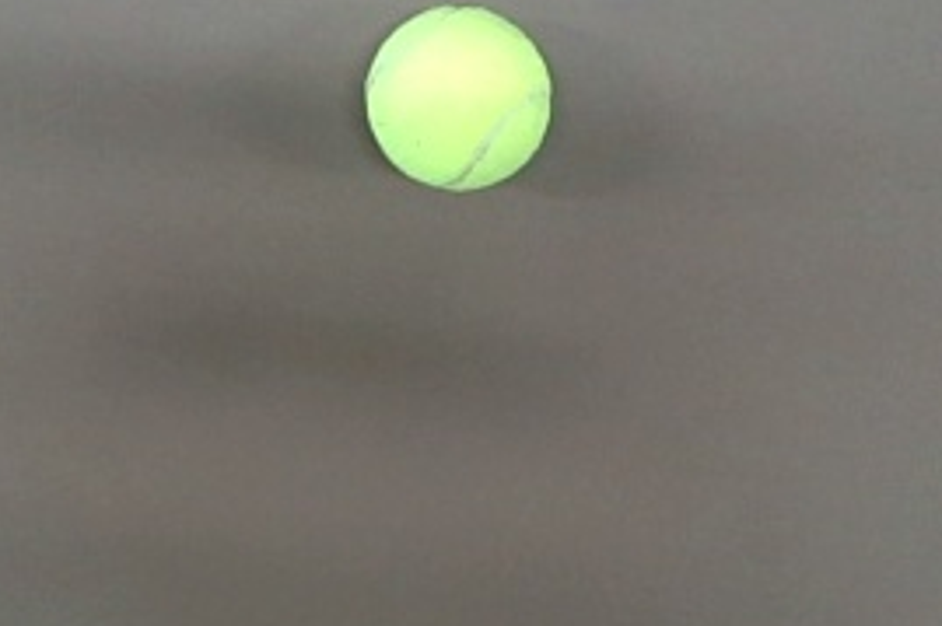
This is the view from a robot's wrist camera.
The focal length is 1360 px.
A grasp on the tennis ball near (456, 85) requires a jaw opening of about 6 cm.
